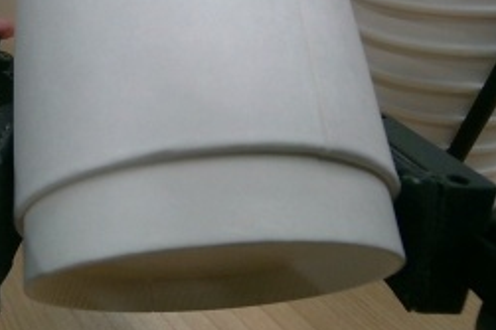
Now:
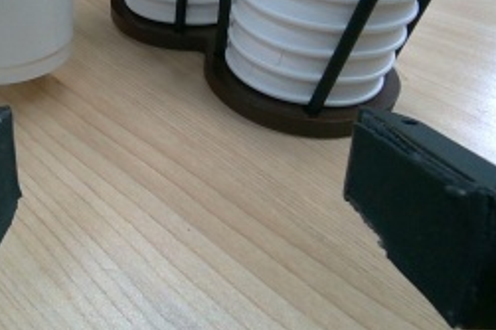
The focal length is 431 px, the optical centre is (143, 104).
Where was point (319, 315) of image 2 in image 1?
out of view
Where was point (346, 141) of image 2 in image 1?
hidden
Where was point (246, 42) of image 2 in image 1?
hidden
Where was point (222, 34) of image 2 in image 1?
hidden
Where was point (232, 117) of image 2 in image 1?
hidden
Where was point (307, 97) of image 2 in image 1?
hidden
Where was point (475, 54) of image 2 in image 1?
out of view
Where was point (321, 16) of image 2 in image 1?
hidden
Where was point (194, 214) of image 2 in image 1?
out of view
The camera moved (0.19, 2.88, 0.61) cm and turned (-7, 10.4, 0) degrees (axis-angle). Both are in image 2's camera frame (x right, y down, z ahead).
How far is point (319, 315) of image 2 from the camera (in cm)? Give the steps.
In image 1: out of view, so can't triangulate
Estimated depth ~ 14.6 cm
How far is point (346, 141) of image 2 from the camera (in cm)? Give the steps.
In image 1: hidden, so can't triangulate
Estimated depth ~ 21.4 cm
